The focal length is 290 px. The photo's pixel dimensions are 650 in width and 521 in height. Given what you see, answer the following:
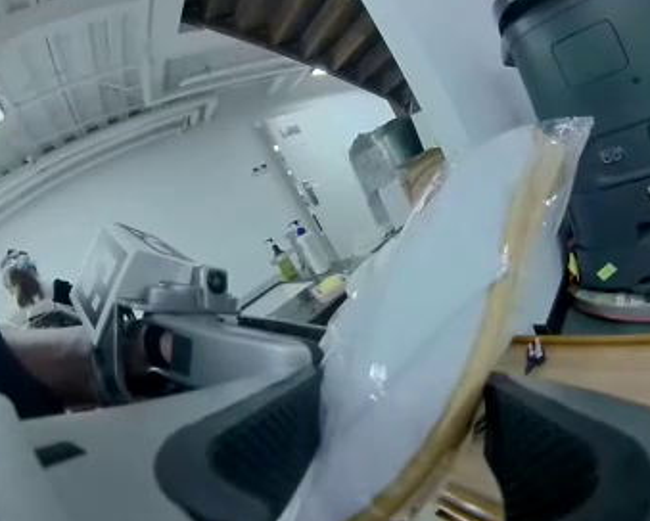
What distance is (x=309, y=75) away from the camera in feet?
11.65

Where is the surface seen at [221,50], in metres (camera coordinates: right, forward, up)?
(-1.056, 2.340, 1.878)

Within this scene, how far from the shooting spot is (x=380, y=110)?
13.211 ft

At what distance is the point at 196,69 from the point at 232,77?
376 millimetres

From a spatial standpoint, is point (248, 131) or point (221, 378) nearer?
point (221, 378)

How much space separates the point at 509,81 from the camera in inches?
32.03

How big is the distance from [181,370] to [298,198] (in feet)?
11.32

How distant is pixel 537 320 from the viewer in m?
0.74

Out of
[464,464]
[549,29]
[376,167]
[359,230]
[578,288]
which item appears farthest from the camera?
[359,230]

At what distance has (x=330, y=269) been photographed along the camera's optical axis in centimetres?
97.5

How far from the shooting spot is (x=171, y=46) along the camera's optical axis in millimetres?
1836

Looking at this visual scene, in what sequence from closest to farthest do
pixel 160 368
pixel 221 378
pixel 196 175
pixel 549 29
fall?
1. pixel 221 378
2. pixel 160 368
3. pixel 549 29
4. pixel 196 175

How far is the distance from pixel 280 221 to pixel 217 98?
59.54 inches

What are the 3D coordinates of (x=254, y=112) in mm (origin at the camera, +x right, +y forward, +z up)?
(-934, 3382, 1784)

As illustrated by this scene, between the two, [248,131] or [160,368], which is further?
[248,131]

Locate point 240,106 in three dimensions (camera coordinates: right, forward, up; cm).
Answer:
(-109.3, 332.1, 182.7)

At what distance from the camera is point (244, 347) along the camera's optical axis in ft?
0.44

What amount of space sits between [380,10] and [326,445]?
35.59 inches

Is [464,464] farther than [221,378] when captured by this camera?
Yes

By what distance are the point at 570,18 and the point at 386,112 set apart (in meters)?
4.07

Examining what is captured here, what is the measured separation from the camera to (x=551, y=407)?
51mm

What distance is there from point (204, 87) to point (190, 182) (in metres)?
0.99

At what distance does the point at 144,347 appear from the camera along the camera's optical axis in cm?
16.5
